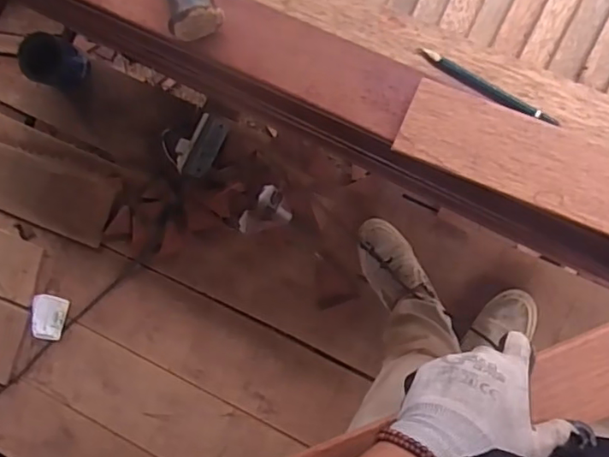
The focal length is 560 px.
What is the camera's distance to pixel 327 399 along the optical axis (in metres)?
1.222

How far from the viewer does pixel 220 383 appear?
4.088 feet

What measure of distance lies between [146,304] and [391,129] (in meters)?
0.937

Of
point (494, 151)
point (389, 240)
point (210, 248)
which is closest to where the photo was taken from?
point (494, 151)

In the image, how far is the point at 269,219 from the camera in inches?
47.88

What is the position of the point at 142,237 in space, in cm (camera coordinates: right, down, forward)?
(-37.2, 2.1, 127.0)

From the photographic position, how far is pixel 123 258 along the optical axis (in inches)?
50.00

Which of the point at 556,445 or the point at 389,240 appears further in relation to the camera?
the point at 389,240

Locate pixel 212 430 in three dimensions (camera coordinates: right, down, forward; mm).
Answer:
(-206, 452, 1246)

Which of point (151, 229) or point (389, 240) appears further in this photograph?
point (151, 229)

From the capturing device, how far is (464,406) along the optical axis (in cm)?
40.2

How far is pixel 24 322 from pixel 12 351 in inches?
3.11

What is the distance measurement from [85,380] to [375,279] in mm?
722

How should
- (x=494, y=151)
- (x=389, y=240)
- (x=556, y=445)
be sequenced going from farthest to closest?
(x=389, y=240) → (x=494, y=151) → (x=556, y=445)

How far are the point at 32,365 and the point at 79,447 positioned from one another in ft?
0.756

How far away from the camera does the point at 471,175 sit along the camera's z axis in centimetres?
46.2

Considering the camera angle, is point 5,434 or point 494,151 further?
point 5,434

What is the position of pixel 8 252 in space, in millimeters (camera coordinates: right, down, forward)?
(-709, 58, 1322)

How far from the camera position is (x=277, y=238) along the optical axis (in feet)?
3.993

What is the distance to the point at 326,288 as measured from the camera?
48.12 inches

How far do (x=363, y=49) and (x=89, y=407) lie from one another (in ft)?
3.669

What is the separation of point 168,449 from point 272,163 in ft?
2.272

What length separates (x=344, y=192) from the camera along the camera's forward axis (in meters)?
1.208
